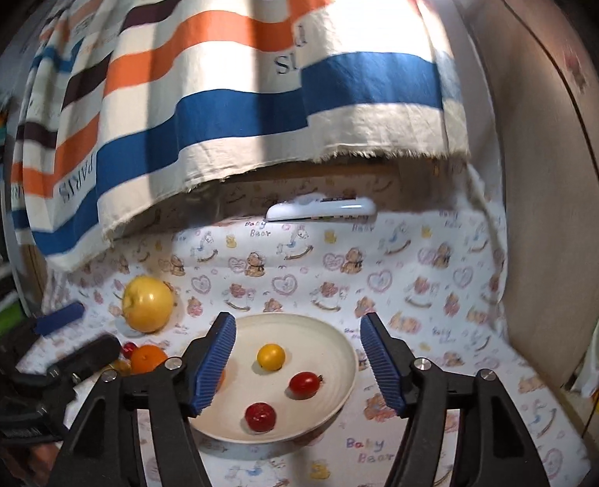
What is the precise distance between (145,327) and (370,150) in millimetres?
380

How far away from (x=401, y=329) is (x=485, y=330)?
0.14 meters

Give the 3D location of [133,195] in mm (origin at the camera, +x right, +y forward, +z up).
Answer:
(-216, 254, 66)

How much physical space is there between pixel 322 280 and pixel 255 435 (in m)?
0.22

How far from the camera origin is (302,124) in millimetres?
317

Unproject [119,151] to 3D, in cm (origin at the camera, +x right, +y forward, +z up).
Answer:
(-23.4, 22.8, 12.3)

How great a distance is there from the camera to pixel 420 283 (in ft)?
0.98

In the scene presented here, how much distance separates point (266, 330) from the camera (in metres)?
0.29

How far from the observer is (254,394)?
0.644ft

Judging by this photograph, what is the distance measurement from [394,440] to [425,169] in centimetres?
31.5

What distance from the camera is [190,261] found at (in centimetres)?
33.5

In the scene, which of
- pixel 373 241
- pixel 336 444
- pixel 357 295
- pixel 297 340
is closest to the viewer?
pixel 336 444

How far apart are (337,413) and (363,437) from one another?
0.117 ft

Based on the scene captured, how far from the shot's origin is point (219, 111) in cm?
23.8

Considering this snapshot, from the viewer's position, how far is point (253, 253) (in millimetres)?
319

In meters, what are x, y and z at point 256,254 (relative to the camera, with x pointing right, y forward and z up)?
(-0.058, 0.319, -0.015)

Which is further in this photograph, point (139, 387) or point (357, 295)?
point (357, 295)

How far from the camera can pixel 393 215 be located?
0.954 feet

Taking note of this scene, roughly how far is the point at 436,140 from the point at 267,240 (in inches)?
9.42

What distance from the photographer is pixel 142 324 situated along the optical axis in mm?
286

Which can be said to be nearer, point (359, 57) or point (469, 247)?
point (359, 57)

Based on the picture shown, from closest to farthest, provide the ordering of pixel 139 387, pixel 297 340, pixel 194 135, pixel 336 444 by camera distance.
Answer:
pixel 139 387
pixel 336 444
pixel 194 135
pixel 297 340

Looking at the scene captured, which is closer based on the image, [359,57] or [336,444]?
[336,444]
